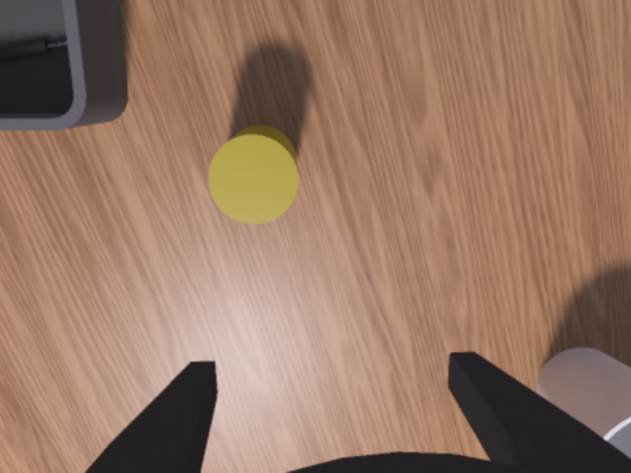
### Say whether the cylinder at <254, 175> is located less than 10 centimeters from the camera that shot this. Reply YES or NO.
NO

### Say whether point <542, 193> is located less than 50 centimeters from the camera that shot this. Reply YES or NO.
YES

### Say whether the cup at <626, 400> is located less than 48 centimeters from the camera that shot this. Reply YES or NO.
YES

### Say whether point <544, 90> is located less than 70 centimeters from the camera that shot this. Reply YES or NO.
YES

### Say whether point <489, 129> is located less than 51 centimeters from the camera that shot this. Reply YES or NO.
YES

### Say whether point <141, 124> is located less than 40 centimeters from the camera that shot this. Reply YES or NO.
YES

